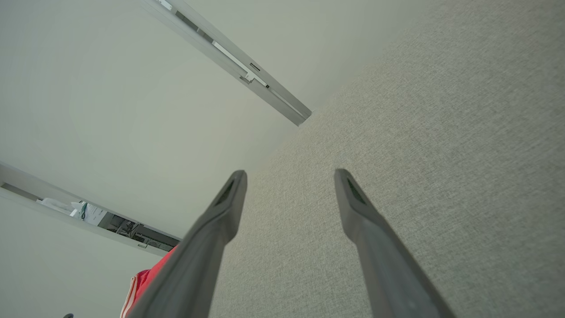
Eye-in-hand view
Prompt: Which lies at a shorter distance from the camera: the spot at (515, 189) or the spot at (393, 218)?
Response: I'd say the spot at (515, 189).

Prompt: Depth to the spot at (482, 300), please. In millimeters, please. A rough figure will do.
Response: 125 millimetres or so.

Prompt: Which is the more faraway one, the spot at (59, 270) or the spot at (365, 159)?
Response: The spot at (59, 270), it's more distant.

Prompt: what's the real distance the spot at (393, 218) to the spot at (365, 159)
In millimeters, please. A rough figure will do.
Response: Around 79 millimetres, point to point.

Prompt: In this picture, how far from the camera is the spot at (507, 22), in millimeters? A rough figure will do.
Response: 197 millimetres from the camera.

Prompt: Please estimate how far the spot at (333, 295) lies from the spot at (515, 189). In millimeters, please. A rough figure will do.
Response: About 160 millimetres apart.

